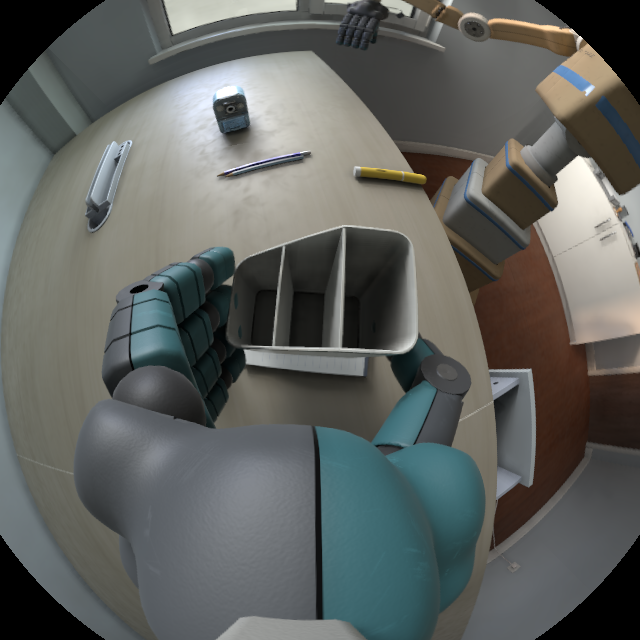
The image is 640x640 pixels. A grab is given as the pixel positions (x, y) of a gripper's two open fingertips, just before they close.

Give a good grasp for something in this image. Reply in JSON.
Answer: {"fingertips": [[374, 187], [385, 167]]}

